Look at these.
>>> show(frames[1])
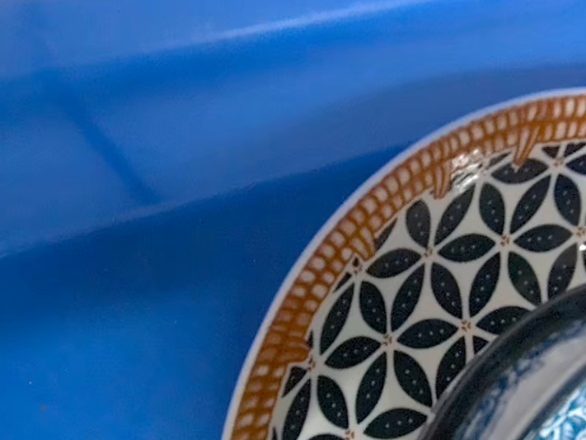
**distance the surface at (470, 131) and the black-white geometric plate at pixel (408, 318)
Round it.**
Roughly 5 cm.

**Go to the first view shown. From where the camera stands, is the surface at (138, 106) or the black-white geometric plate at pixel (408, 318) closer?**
The surface at (138, 106).

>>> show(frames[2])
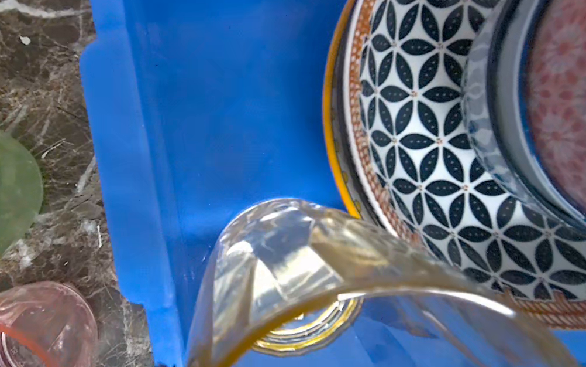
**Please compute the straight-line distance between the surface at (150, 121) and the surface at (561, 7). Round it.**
Roughly 14 cm.

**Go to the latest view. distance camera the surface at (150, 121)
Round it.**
Roughly 14 cm.

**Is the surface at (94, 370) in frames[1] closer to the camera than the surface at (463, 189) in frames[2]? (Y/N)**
Y.

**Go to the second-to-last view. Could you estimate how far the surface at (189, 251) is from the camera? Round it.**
Roughly 18 cm.

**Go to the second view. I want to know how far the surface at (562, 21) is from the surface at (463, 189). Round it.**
Roughly 10 cm.

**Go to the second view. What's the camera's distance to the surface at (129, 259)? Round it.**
Roughly 13 cm.

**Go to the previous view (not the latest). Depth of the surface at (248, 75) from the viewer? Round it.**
Roughly 11 cm.

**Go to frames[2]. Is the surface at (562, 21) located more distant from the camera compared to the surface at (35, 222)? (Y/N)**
N.

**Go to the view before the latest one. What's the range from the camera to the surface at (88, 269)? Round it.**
Roughly 18 cm.

